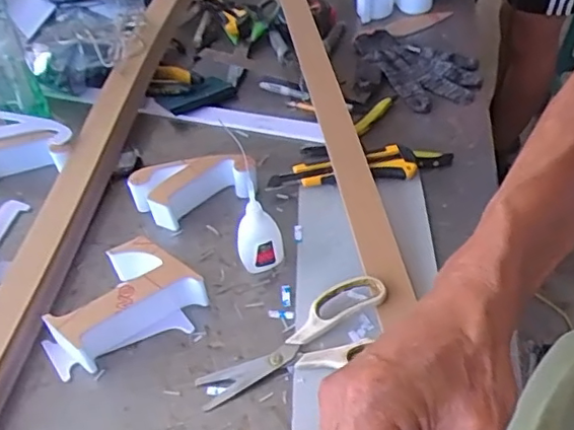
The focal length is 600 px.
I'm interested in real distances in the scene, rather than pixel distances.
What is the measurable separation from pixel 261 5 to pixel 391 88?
27.5cm

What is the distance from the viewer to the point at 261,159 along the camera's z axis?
0.718m

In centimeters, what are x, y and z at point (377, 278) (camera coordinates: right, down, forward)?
(8.7, 6.1, 57.2)

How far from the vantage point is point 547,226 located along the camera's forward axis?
0.310 meters

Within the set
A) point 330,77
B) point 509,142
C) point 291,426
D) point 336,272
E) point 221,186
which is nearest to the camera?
point 291,426

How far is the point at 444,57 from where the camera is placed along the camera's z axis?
0.844 metres

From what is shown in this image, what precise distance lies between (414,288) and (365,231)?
0.085m

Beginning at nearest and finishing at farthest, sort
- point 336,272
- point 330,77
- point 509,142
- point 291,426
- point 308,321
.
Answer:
point 291,426, point 308,321, point 336,272, point 330,77, point 509,142

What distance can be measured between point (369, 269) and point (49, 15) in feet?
2.523

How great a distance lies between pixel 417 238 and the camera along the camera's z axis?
61.9 cm

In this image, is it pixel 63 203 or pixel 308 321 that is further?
pixel 63 203

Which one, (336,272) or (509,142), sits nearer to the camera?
(336,272)

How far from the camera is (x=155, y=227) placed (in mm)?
660

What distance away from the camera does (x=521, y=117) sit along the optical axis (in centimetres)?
149.2

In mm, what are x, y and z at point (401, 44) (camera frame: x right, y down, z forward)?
(164, -246, 862)

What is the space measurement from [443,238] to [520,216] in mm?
325

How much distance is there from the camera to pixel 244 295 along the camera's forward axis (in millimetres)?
588

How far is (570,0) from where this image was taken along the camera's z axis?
1268 mm

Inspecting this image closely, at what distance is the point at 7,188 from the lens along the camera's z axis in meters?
0.732

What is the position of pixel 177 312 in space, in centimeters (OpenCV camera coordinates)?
(-10.4, 9.3, 57.1)

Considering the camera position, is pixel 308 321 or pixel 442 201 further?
pixel 442 201

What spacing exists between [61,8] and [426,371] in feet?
3.243

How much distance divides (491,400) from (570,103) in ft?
0.642
